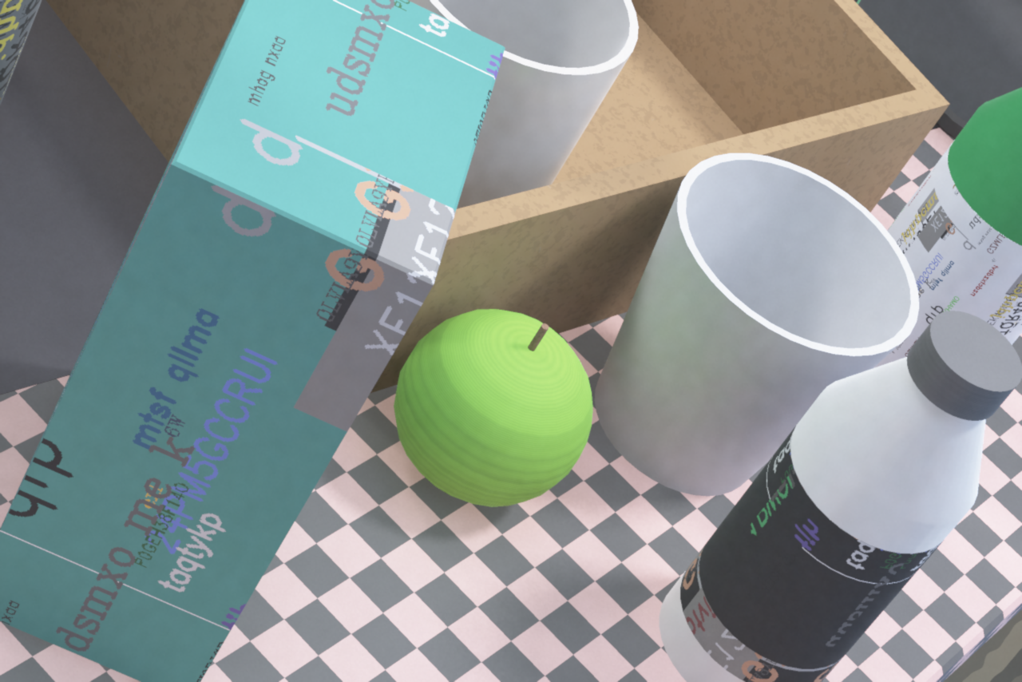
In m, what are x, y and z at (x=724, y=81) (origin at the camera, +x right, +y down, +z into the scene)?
(0.084, -0.102, 1.008)

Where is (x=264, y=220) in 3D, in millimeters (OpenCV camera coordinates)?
(-57, -28, 596)

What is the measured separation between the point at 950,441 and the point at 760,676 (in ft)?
0.346

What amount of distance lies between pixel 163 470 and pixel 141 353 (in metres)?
0.039

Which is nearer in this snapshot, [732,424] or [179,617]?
[179,617]

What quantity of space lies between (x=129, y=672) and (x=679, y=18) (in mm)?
417

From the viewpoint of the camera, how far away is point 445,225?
0.615 m

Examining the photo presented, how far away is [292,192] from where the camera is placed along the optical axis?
23.61 inches

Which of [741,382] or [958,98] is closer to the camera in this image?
[741,382]

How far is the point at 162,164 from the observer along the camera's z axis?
2.811ft

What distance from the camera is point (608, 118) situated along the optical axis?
976 mm

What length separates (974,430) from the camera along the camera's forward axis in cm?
73.1

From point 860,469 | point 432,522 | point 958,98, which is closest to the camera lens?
point 860,469

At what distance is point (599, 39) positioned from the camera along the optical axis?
33.83 inches

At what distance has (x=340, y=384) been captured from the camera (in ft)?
2.050

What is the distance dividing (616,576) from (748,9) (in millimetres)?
274

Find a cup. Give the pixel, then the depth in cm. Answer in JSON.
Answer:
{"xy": [720, 360], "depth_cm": 80.6}

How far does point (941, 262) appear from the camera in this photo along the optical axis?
876 millimetres
